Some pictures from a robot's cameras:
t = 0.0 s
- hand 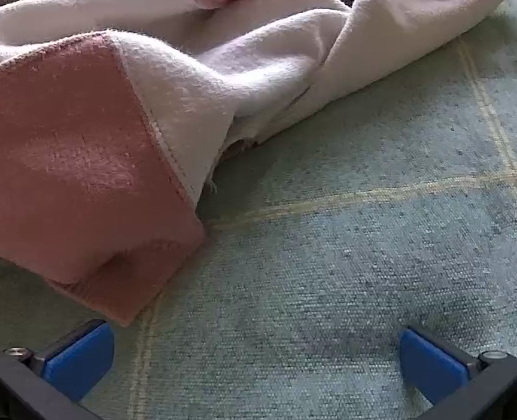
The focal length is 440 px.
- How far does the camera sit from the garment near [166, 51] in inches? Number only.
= 6.9
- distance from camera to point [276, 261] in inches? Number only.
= 6.9
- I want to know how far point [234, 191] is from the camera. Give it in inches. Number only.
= 7.9
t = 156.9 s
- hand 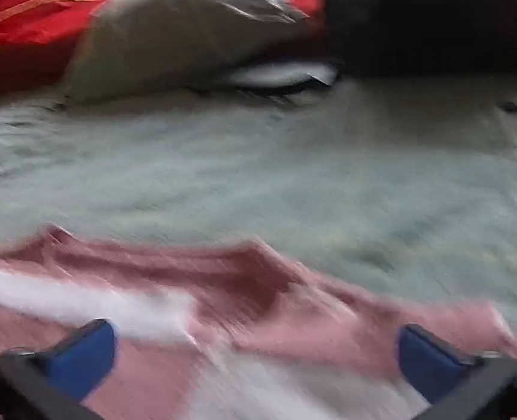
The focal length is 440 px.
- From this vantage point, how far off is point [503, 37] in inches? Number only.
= 19.8
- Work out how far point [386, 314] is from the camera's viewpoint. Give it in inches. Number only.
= 8.2
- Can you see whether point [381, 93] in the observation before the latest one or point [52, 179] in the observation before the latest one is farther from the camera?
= point [381, 93] in the observation before the latest one
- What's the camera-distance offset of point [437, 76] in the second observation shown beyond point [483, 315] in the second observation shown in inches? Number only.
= 15.1
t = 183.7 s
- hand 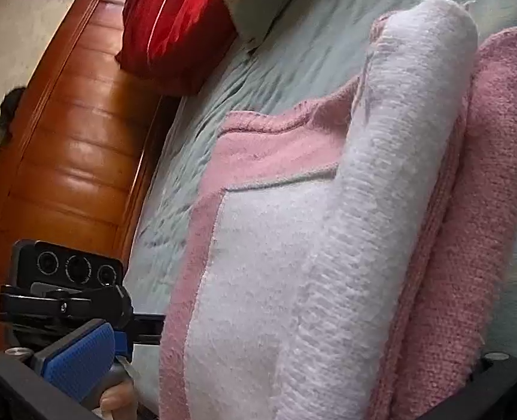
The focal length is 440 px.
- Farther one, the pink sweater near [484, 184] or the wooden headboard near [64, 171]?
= wooden headboard
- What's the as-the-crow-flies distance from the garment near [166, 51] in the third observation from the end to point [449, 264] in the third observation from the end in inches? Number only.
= 5.6
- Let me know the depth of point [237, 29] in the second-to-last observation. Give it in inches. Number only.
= 25.7
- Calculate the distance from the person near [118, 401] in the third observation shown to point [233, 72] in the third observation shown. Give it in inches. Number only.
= 28.8
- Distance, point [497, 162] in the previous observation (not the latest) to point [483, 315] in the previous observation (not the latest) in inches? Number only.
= 8.8
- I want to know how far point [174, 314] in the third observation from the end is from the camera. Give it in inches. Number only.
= 6.8
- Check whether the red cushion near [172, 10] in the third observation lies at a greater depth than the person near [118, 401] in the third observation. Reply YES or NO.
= YES.
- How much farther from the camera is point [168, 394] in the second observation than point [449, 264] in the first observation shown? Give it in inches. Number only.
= 1.3
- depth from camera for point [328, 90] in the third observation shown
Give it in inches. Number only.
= 16.5
